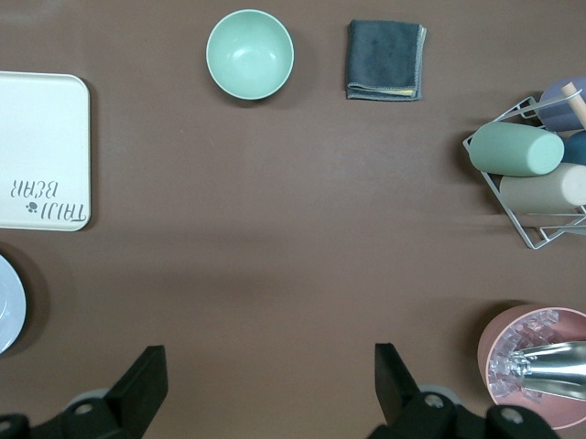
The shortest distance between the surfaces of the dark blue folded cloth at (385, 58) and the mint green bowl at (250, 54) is 9 centimeters.
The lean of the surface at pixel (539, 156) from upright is 78°.
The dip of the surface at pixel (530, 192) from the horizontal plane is 84°.
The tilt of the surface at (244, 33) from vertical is 53°.
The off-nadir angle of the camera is 5°.
